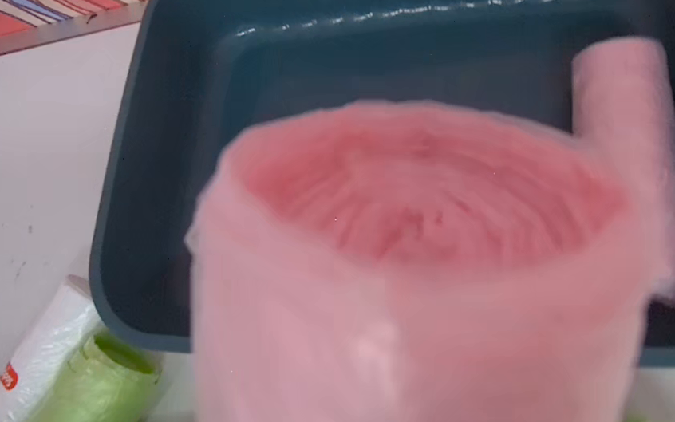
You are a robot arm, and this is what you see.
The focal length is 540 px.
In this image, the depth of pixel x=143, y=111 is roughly 36.7 cm.
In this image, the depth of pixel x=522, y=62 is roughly 35.0 cm.
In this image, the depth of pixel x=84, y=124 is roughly 46.1 cm.
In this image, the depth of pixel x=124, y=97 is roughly 35.8 cm.
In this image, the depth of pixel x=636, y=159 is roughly 27.2 cm.
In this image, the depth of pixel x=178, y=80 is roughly 40.1 cm.
